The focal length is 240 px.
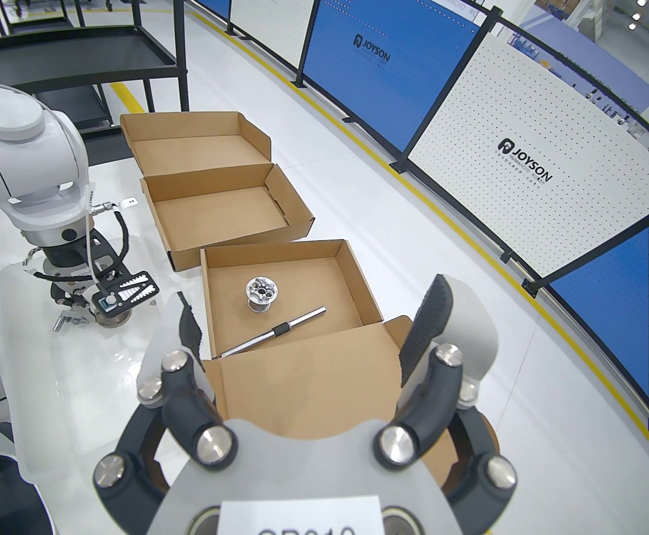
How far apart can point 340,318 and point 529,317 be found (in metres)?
1.520

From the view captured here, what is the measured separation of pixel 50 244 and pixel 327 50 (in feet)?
7.948

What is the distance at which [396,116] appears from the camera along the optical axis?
5.932 ft

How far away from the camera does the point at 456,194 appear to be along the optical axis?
172.4 centimetres

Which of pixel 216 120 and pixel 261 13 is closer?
pixel 216 120

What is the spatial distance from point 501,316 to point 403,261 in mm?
654

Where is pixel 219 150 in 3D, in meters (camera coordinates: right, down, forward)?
(-0.268, -0.303, 0.671)

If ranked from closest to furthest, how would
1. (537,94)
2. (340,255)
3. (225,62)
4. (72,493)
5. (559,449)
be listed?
1. (72,493)
2. (340,255)
3. (559,449)
4. (537,94)
5. (225,62)

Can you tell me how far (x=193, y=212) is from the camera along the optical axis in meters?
0.550

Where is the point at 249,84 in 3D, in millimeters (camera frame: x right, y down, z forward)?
(-502, -1323, 1803)

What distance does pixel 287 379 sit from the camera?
14.26 inches

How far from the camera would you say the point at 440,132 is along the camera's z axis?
167.5 cm

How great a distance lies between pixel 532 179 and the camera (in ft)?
4.661

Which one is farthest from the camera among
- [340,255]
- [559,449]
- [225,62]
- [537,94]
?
[225,62]

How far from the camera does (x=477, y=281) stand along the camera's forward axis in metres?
1.391

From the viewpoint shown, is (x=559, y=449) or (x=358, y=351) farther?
(x=559, y=449)

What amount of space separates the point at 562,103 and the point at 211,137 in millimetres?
1783

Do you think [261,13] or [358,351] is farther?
[261,13]

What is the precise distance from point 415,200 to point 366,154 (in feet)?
1.631

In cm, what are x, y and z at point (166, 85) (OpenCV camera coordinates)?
(-90.2, -105.5, 142.9)

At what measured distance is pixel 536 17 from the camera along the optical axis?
3.885 feet

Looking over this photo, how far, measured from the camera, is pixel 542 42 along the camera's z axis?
3.903ft

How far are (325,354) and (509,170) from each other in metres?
1.774
